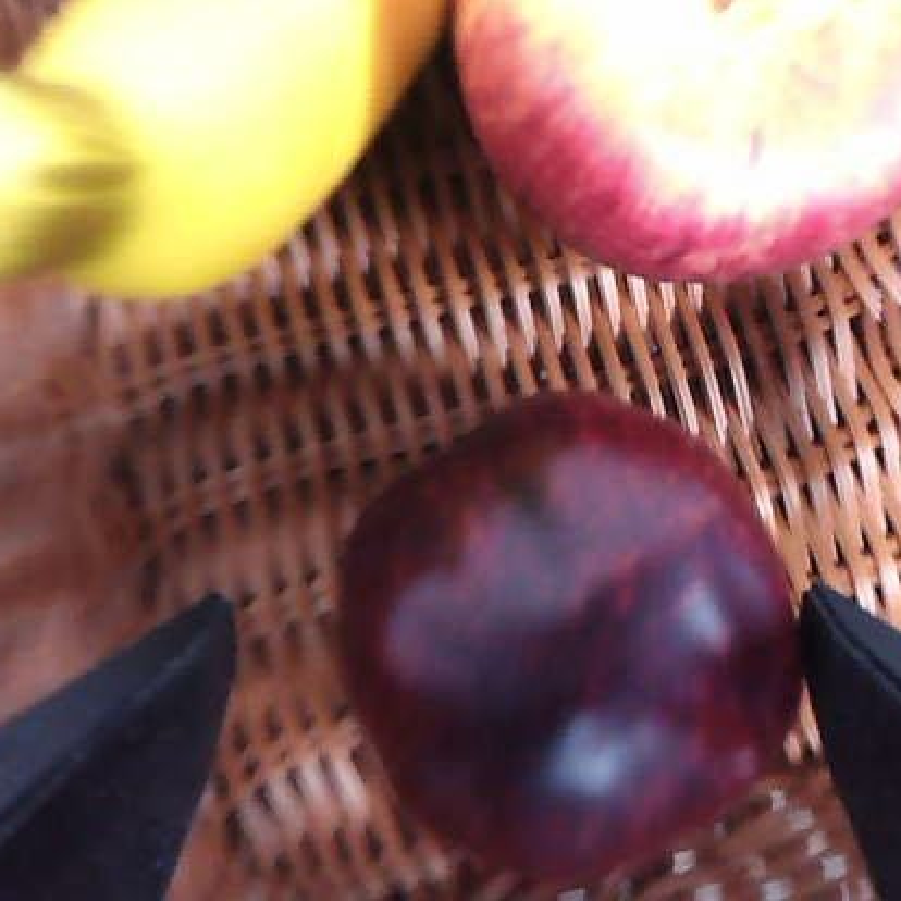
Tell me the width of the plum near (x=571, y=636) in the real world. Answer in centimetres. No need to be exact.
It measures about 5 cm.
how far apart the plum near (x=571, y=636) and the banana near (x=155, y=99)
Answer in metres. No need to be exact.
Around 0.07 m, point to point.
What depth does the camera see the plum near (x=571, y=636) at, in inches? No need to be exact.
Somewhere near 4 in.
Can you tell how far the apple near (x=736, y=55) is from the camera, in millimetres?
Around 114 mm.
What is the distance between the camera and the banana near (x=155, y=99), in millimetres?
I'd say 100 mm.
